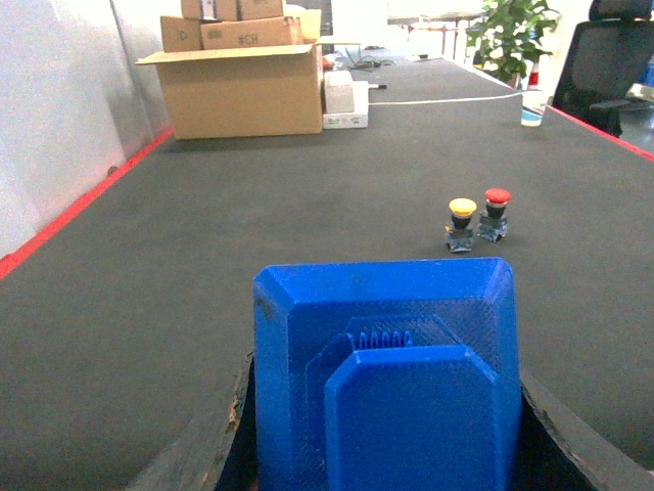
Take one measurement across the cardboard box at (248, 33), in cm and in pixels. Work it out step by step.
Actual size ≈ 27.9 cm
Opposite edges: (202, 36), (300, 30)
Size in pixels = √((300 − 202)² + (36 − 30)²) = 98 px
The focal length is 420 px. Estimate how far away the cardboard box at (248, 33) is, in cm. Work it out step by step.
Distance = focal length × actual size / size in pixels = 420 × 27.9 / 98 = 119.6 cm
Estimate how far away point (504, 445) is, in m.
0.069
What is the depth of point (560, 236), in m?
0.683
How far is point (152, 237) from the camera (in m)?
0.770
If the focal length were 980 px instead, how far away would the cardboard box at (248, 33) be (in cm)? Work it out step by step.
Distance = focal length × actual size / size in pixels = 980 × 27.9 / 98 = 279.0 cm
